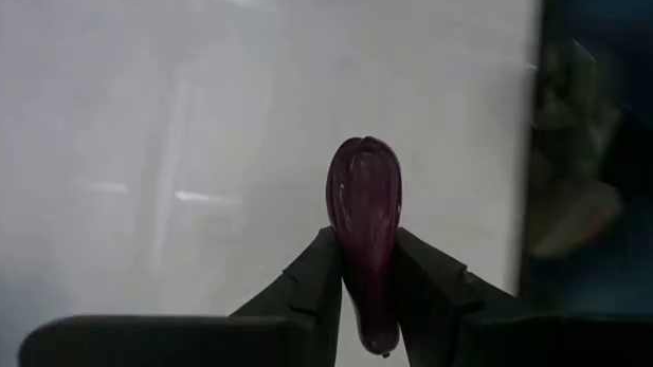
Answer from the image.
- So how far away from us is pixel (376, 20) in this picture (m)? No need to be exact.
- Depth: 0.23 meters.
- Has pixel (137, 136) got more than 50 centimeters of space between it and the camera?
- no
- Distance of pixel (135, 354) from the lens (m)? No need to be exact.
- That's 0.04 meters.
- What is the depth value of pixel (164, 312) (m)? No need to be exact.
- Estimated at 0.20 meters.
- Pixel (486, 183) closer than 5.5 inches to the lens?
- no
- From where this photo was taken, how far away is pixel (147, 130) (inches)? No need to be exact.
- About 8 inches.
